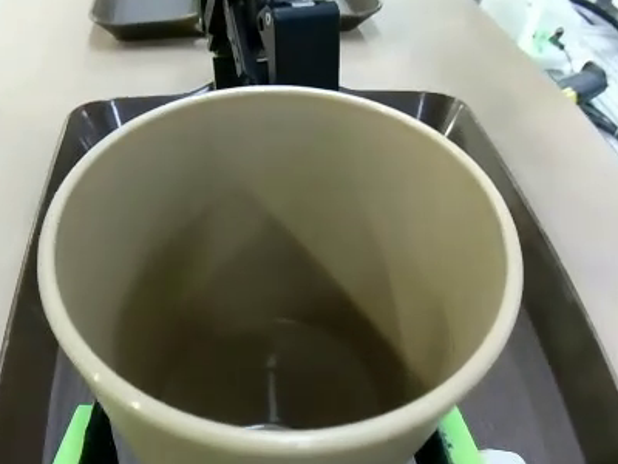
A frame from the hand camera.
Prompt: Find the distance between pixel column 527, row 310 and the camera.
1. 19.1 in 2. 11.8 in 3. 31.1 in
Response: 2. 11.8 in

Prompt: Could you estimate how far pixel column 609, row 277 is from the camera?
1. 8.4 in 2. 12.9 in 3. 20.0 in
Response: 2. 12.9 in

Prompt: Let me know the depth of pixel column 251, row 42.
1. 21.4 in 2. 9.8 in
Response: 2. 9.8 in

